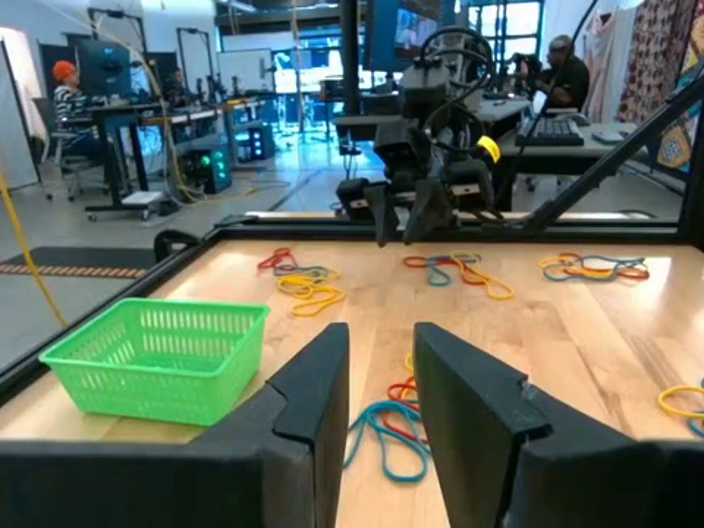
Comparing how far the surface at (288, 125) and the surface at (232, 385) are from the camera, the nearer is the surface at (232, 385).
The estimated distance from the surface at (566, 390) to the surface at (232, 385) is 0.27 m.
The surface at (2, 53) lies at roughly 4.41 m from the camera.
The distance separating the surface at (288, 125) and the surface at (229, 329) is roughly 5.14 m.
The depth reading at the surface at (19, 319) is 2.46 m.
